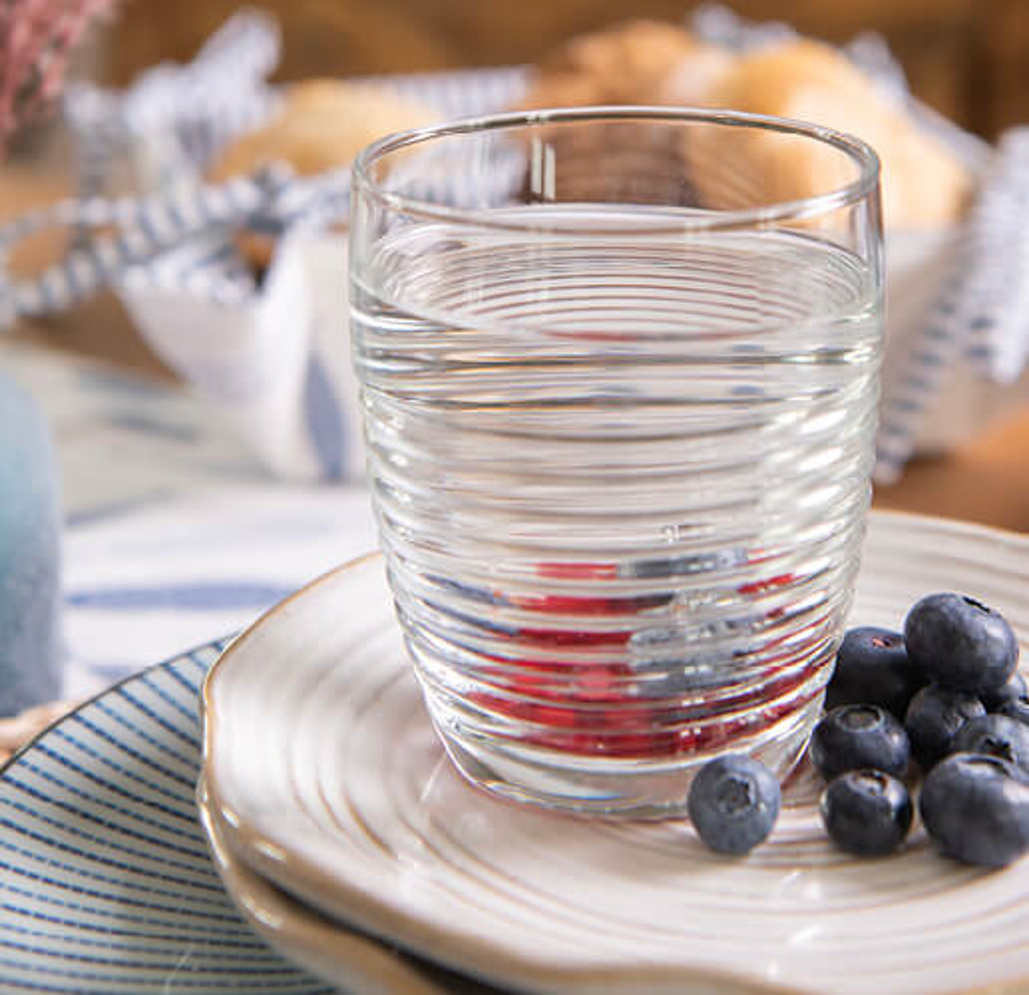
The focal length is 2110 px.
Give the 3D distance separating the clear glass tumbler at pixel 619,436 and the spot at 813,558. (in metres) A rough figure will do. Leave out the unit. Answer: 0.04
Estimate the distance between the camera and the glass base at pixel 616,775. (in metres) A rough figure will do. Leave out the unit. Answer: 0.30
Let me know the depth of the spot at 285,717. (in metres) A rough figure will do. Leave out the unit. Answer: 0.31
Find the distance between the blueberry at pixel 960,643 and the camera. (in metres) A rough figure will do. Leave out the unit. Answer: 0.31
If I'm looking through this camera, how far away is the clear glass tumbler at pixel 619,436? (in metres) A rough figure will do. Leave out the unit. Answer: 0.28
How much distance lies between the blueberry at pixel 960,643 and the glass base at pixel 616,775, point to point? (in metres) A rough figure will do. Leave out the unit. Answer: 0.06
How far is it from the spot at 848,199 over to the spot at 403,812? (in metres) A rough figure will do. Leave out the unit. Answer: 0.11
